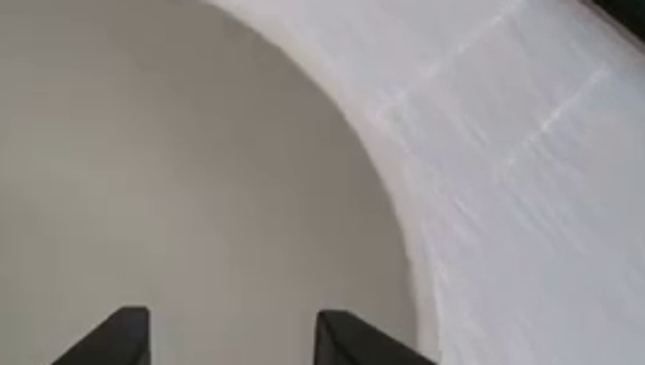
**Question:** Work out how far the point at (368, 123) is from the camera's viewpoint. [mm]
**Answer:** 334 mm

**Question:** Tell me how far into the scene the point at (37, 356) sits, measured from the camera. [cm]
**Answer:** 19 cm

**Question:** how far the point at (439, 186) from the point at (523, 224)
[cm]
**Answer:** 3 cm

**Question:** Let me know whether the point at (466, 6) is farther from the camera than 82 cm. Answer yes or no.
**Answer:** no

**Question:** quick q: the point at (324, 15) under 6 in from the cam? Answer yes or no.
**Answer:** no

